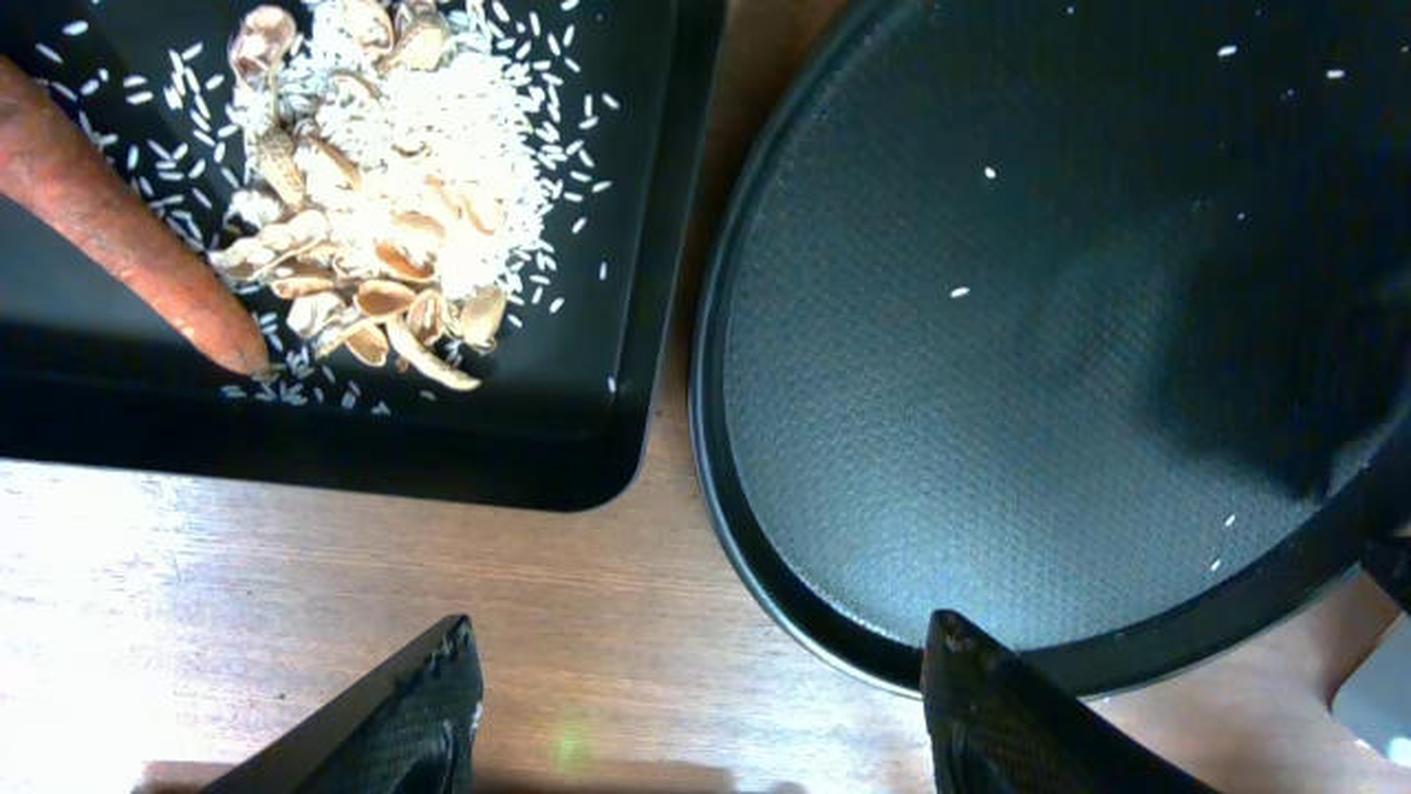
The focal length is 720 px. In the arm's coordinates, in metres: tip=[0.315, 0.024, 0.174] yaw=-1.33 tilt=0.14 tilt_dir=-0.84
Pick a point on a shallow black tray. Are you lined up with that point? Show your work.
Shallow black tray: at (532, 442)
Spot straight below the gripper: (647, 322)
Offset right in the image ≈ -0.045 m
Offset up in the image ≈ -0.053 m
Image right, in the arm's axes = (cos(yaw), sin(yaw)) = (cos(-1.33), sin(-1.33)) = (0.238, -0.971)
Image up, in the arm's axes = (-sin(yaw), cos(yaw)) = (0.971, 0.238)
Move = offset right × image right + offset up × image up = -0.045 × (0.238, -0.971) + (-0.053) × (0.971, 0.238) = (-0.062, 0.031) m
New position = tip + move = (0.315, 0.024) + (-0.062, 0.031) = (0.253, 0.055) m
Distance to move = √((-0.062)² + 0.031²) = 0.069 m
Lined up (within 0.02 m)? 0.069 ≥ 0.02, so no
